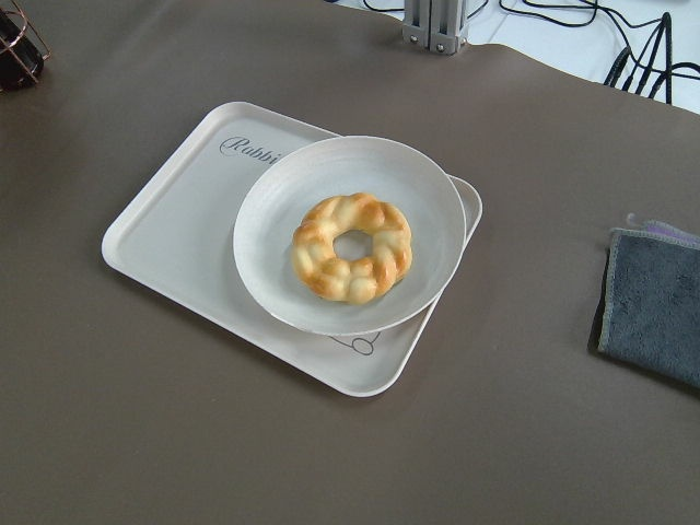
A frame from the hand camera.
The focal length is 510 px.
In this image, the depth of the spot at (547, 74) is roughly 52.8 cm.
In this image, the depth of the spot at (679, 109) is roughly 48.9 cm.
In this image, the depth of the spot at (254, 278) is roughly 42.9 cm.
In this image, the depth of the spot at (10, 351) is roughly 44.0 cm.
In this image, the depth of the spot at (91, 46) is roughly 63.8 cm.
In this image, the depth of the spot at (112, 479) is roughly 37.9 cm.
